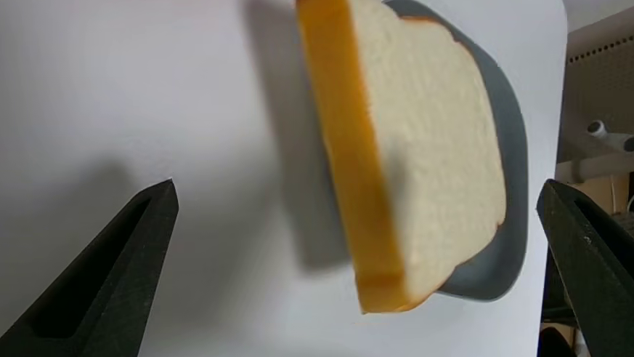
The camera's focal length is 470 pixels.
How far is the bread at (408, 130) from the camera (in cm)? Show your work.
Real size ≈ 10.3 cm
Opposite edges: (379, 0), (442, 283)
Apparent size = √((442 − 379)² + (283 − 0)²) = 290 px
Depth = focal length × real size / apparent size = 470 × 10.3 / 290 = 16.7 cm
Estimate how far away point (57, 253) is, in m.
0.14
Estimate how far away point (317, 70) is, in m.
0.16
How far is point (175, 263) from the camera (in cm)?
15.9
